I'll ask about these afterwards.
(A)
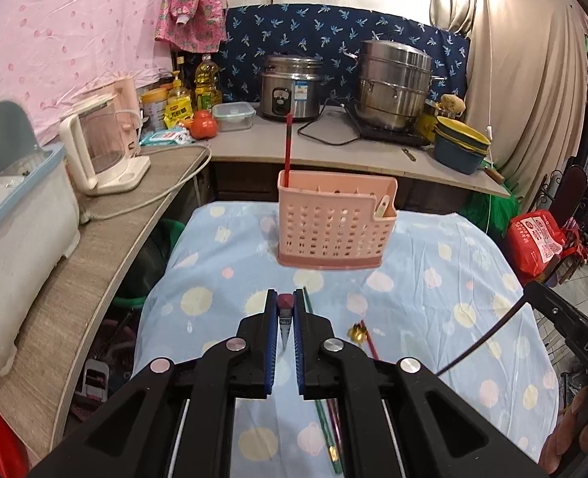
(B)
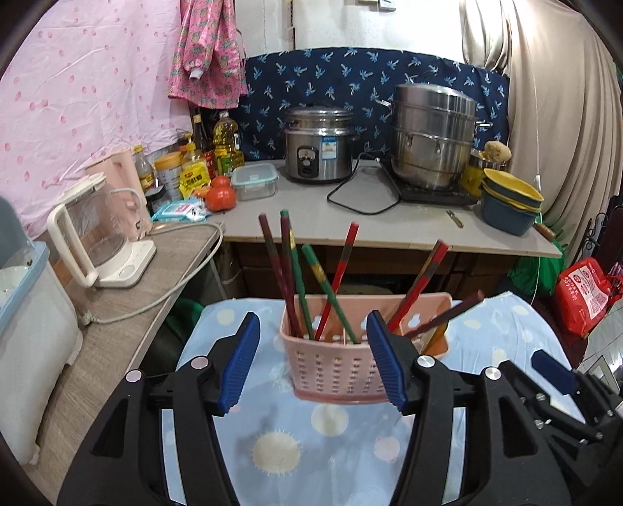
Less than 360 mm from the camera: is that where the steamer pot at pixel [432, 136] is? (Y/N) N
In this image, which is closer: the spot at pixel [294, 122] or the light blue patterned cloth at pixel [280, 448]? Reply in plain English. Closer: the light blue patterned cloth at pixel [280, 448]
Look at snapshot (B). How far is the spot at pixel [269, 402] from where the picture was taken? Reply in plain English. Roughly 280 mm.
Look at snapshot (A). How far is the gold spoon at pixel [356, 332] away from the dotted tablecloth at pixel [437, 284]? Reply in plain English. It's about 192 mm.
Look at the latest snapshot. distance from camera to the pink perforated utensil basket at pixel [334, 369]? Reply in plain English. That's 230 mm.
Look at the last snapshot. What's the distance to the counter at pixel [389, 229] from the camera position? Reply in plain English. I'd say 568 mm.
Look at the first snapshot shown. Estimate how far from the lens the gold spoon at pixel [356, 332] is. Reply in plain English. 324 mm.
